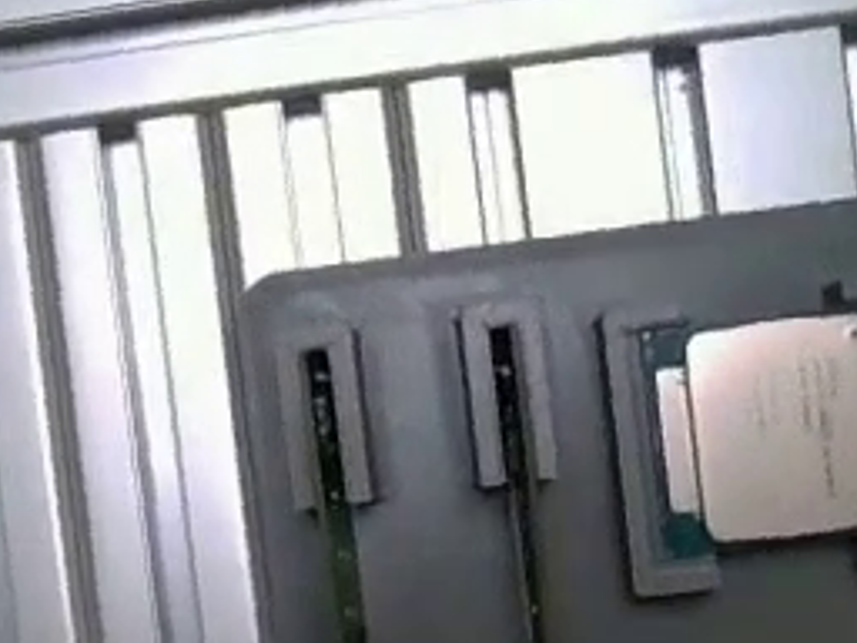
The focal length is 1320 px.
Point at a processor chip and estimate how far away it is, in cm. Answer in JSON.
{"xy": [795, 413], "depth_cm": 25.6}
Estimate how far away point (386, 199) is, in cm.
28.0
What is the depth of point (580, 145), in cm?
27.7
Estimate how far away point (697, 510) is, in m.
0.259
